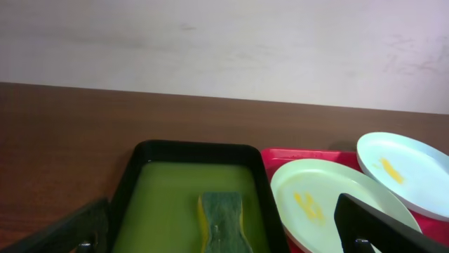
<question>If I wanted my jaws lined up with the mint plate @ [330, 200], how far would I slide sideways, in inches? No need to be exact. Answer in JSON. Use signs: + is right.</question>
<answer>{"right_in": 6}</answer>
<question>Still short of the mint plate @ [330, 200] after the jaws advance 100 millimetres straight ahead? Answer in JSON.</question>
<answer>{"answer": true}</answer>
